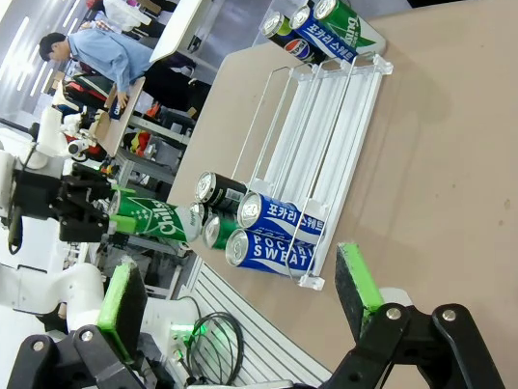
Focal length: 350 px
1. if the fingers only open to 13 centimeters, is the green can @ (149, 217) too wide for them?
no
2. Which side of the image would the green can @ (149, 217) move toward on its way to the rack @ (313, 147), the left or the right?
right
3. Is the green can @ (149, 217) down or up from the rack @ (313, 147), going by the image?
down
4. Relative to the green can @ (149, 217), is the blue can @ (303, 22) on the left or the right in the image?
right
5. in the photo, does the blue can @ (303, 22) have to go down or up to get to the green can @ (149, 217)?
down
